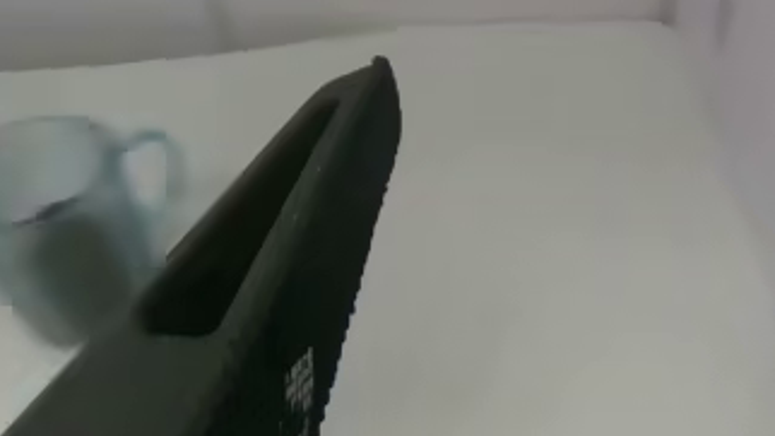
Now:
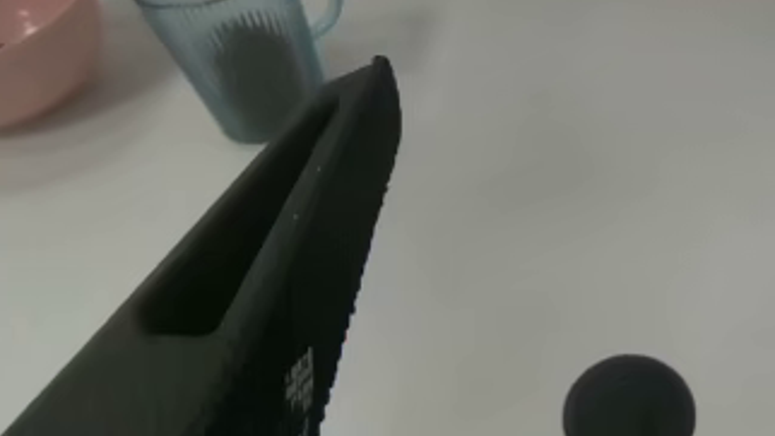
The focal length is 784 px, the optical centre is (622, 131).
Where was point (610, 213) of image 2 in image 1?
[464, 425]
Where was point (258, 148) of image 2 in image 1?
[76, 343]
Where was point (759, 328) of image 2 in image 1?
out of view
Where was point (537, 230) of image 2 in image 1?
out of view
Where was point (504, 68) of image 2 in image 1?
hidden
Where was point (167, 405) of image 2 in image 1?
on the gripper
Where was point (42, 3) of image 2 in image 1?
out of view
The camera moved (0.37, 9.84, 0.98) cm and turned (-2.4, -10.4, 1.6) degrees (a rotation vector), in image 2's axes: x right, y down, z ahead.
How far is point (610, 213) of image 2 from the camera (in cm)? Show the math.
Same point in image 1: (464, 425)
Lens distortion: small
With the camera's turn undone = (464, 425) rotated by (2.4, 10.4, -1.6) degrees = (617, 385)
Shift in y = 385 - 213 = 172 px
Pixels from centre = 385 - 131 = 254 px
Depth = (focal length * move down - pixels from centre * move ahead) / shift = (784 * 9.84 - 254 * 0.98) / 172 = (7714.56 - 248.92) / 172 = 7465.64 / 172 = 43.4 cm
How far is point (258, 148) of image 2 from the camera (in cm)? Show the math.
Same point in image 1: (76, 343)
Lens distortion: too large to triangulate
Depth by eye ~ 48.4 cm
